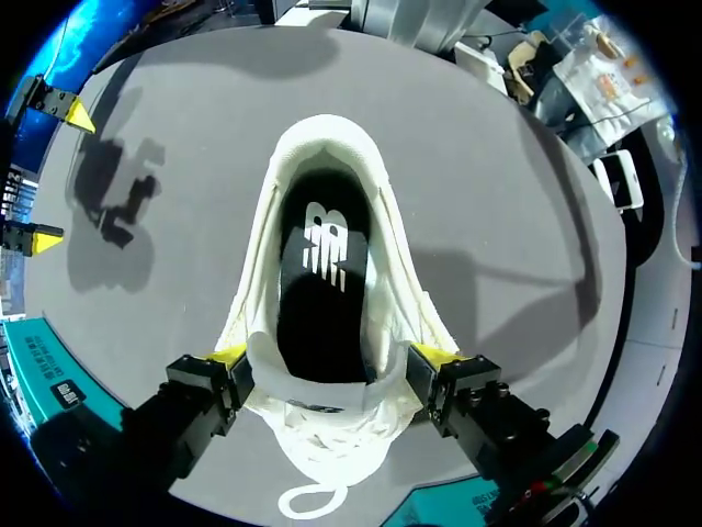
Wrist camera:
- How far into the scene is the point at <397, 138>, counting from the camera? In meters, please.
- Its depth is about 0.211 meters.
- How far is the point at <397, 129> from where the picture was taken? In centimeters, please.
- 21.2 centimeters.
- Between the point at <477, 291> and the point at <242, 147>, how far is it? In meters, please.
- Looks like 0.281 meters.
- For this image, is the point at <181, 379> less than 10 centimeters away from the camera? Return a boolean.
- true
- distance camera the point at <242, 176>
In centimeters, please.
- 19.8 centimeters.
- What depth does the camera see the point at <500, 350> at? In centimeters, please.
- Roughly 21.1 centimeters.
